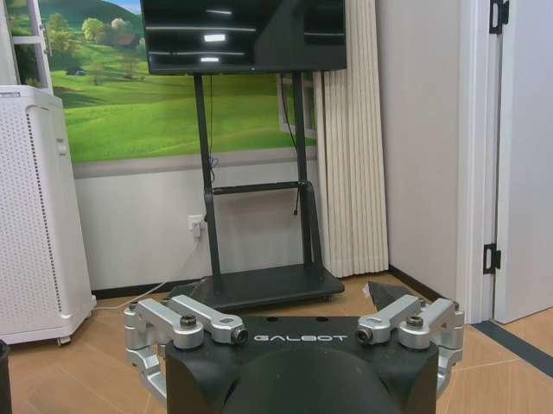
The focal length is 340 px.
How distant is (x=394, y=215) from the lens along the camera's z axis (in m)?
1.922

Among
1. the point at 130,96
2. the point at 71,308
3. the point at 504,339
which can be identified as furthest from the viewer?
the point at 130,96

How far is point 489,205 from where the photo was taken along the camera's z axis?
1.343 metres

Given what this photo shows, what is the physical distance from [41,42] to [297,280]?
179.4cm

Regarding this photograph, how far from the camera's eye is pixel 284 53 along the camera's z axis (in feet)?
5.465

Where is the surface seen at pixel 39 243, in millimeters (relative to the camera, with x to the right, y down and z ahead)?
(-933, 141, 1346)

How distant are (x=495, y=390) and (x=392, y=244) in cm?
99.6

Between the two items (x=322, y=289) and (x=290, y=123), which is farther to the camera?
(x=290, y=123)

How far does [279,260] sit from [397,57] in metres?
1.291

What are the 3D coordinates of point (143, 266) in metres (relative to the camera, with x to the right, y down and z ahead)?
(-0.745, 0.332, 1.950)

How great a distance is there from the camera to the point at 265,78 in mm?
1881

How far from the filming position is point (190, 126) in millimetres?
1876

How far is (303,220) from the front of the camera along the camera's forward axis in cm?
193.8

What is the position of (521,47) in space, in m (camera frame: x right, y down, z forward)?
(0.918, -0.593, 1.238)

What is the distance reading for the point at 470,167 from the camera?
131.6 centimetres

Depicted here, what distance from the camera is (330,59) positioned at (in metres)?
1.712

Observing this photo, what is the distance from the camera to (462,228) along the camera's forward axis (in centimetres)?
137.2

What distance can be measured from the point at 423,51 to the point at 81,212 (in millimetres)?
1902

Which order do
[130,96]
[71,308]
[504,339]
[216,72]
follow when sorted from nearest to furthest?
1. [504,339]
2. [71,308]
3. [216,72]
4. [130,96]

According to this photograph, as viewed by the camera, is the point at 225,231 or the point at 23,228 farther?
the point at 225,231

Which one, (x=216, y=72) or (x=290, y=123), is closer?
(x=216, y=72)

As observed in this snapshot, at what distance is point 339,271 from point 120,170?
4.436ft

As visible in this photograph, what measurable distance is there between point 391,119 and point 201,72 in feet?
3.360
